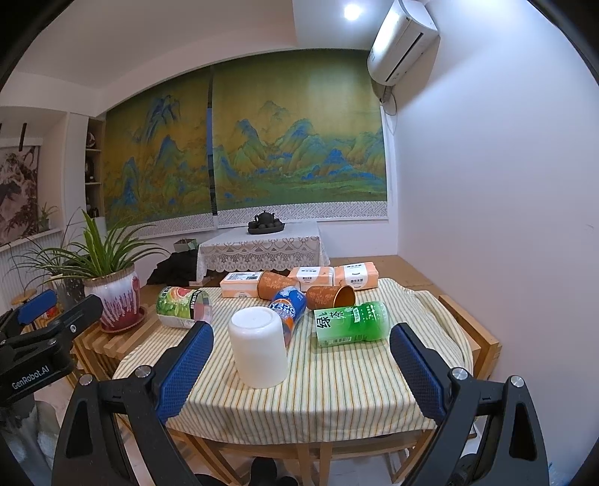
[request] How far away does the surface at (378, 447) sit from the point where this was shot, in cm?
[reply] Roughly 45.3 centimeters from the viewpoint.
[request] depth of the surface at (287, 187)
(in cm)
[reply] Maybe 184.4 centimeters.
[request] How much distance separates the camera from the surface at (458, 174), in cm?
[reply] I'd estimate 90.4 centimeters.
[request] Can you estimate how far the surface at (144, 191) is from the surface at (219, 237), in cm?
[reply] Close to 119.6 centimeters.
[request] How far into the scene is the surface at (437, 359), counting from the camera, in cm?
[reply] Maybe 7.6 centimeters.
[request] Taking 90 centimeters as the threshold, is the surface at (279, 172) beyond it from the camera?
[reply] yep
